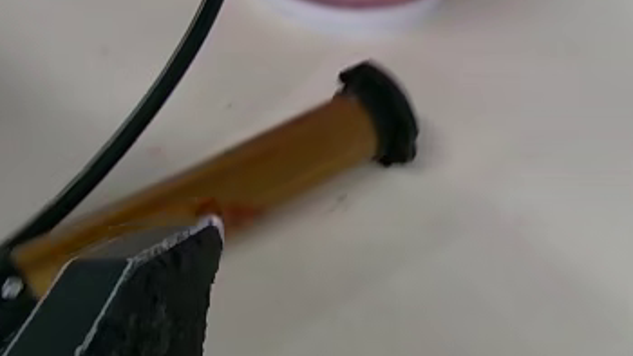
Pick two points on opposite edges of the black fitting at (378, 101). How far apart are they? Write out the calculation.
Actual span ~ 4.3 cm
Edges: (360, 63), (407, 161)
Span in the image = sqrt((407 - 360)**2 + (161 - 63)**2) = 109 px
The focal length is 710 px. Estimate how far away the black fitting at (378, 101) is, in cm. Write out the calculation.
Distance from the camera = focal length * actual span / span in the image = 710 * 4.3 / 109 = 28.0 cm
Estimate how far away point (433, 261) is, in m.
0.268
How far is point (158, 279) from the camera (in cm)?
7.8
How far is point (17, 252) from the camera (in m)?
0.219
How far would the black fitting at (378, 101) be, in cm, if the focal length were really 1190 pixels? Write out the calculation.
Distance from the camera = focal length * actual span / span in the image = 1190 * 4.3 / 109 = 46.9 cm
